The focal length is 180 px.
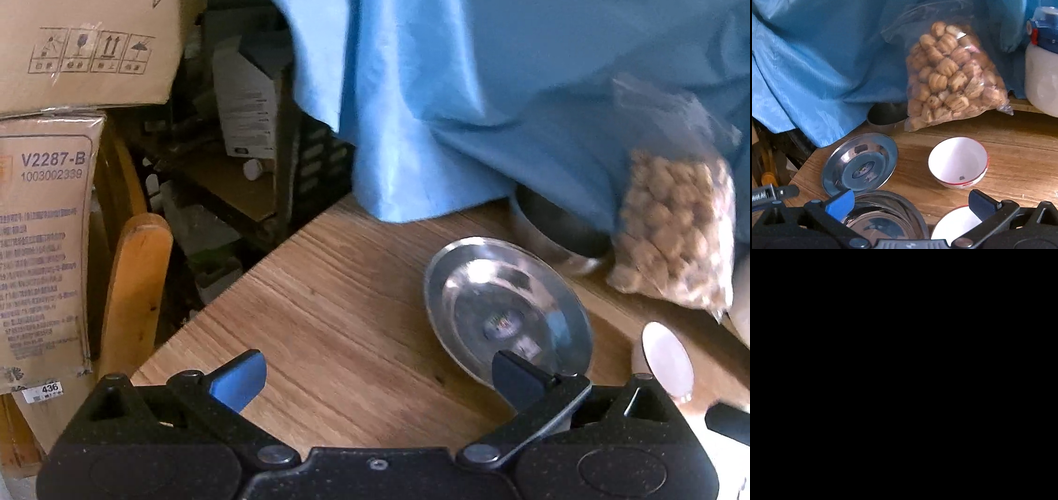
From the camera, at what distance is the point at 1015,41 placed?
0.691 ft

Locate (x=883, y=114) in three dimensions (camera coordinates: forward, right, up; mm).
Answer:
(393, -48, 22)

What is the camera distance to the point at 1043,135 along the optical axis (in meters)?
0.26

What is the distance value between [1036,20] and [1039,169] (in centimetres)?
22.0

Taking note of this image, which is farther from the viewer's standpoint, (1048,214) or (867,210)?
(867,210)

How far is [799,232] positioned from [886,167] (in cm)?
24.9

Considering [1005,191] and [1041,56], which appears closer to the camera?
[1041,56]

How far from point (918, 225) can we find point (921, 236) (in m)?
0.01

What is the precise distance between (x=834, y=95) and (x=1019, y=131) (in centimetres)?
42.1

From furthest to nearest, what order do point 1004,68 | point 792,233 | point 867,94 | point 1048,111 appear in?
point 867,94
point 1004,68
point 1048,111
point 792,233

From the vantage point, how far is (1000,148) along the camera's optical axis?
271 mm

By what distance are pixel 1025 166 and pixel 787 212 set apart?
0.971 ft

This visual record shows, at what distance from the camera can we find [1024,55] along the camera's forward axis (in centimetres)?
23.0

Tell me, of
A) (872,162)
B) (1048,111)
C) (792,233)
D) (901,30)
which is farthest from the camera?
(872,162)

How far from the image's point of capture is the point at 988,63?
0.765ft

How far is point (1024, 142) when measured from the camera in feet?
0.86

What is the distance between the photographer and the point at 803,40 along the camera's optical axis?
0.33 meters

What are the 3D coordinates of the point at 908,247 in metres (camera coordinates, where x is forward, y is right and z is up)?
(0.049, 0.001, -0.041)

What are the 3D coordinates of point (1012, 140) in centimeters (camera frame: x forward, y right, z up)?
(27.6, 18.9, -2.3)

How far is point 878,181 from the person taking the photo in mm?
284

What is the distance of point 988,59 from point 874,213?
11.07 inches

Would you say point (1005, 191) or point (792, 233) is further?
point (1005, 191)

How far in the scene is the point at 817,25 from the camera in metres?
0.30
